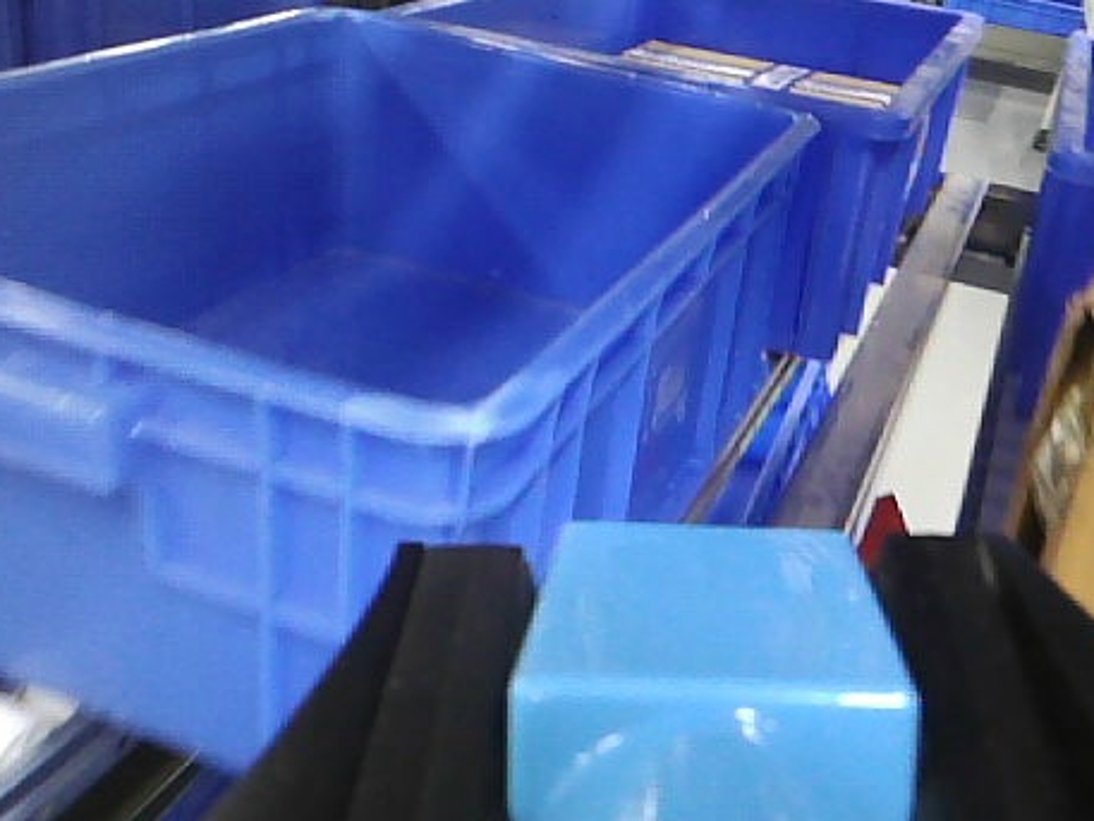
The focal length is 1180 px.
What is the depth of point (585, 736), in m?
0.087
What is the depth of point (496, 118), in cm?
74.0
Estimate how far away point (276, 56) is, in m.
0.683
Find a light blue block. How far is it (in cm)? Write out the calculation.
Pixel: (714, 669)
Edges: (508, 720), (918, 720)
Apparent span = 918 - 508 = 410 px
Actual span ≈ 3.0 cm
Depth = focal length × actual span / apparent span = 1180 × 3.0 / 410 = 8.6 cm
